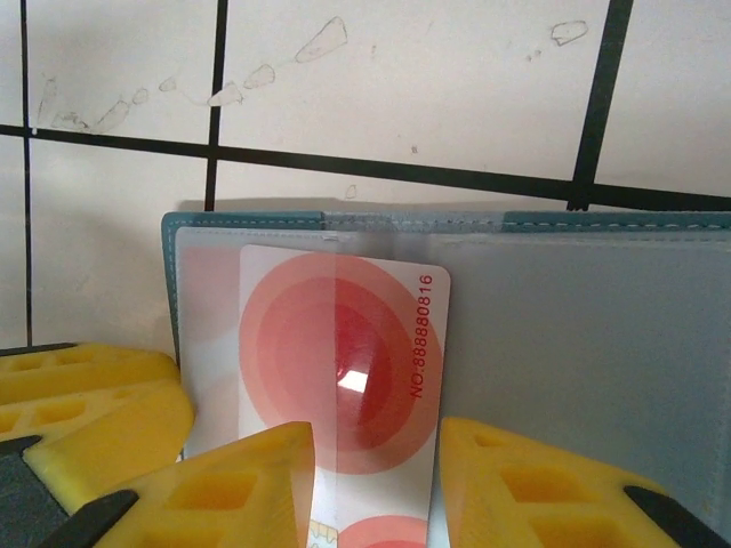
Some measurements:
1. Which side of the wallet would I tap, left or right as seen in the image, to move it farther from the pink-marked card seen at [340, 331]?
Left.
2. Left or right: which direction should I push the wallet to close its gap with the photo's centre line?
Left.
